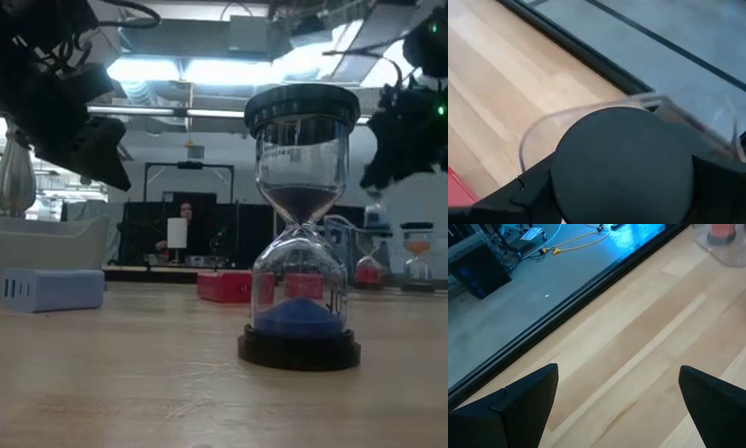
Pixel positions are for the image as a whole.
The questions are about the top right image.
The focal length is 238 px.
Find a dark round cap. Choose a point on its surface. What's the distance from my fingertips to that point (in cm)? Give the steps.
Where the fingertips would meet: pixel (618, 159), depth ≈ 10.9 cm
Dark round cap: pixel (620, 175), depth ≈ 7.7 cm
Ahead = object depth - fingertip depth = 7.7 - 10.9 = -3.2 cm
Right of the fingertips ≈ -0.3 cm
Down from the fingertips ≈ 0.0 cm
Total distance = √(ahead² + right² + down²) = √((-3.2)² + (-0.3)² + 0.0²) = 3.2 cm
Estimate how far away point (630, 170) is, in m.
0.077
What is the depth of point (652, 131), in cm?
8.1
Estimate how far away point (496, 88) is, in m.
0.320
